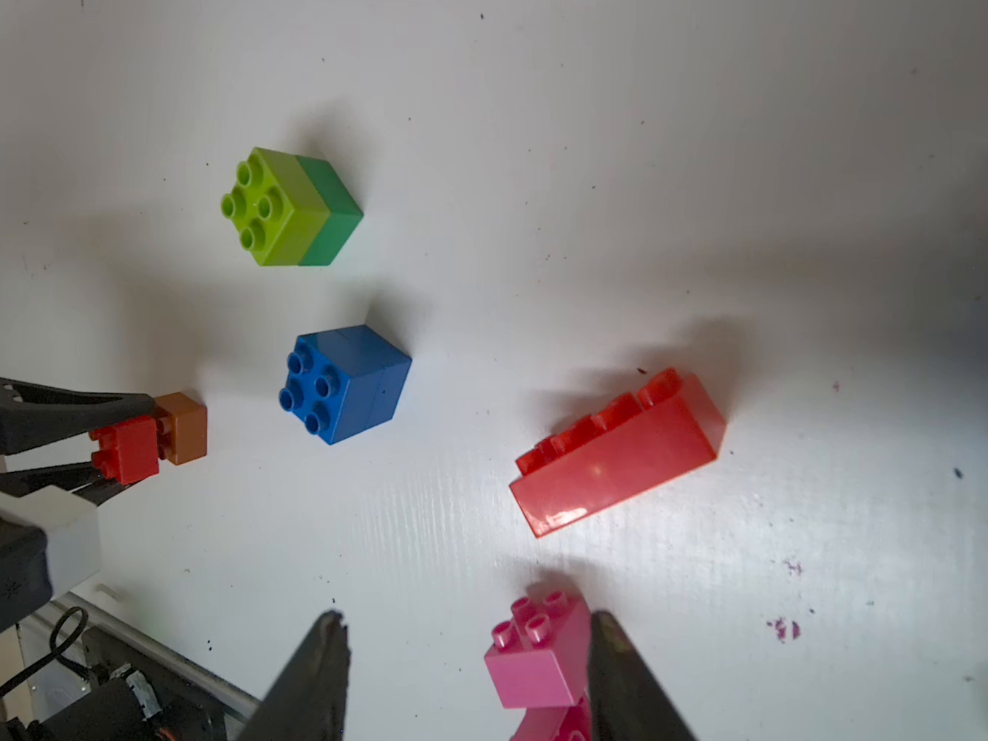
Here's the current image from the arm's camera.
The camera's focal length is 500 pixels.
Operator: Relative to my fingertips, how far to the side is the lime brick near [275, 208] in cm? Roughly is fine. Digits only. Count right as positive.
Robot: -8
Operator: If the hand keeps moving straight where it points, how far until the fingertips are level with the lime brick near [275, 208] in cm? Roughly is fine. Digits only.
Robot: 13
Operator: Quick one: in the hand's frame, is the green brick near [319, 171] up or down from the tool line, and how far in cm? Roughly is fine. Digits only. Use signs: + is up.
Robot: 6
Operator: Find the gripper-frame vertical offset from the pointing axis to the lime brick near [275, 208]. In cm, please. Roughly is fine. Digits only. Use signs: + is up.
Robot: 5
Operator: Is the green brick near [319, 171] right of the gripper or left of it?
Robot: left
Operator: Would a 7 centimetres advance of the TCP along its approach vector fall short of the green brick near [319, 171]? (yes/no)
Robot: yes
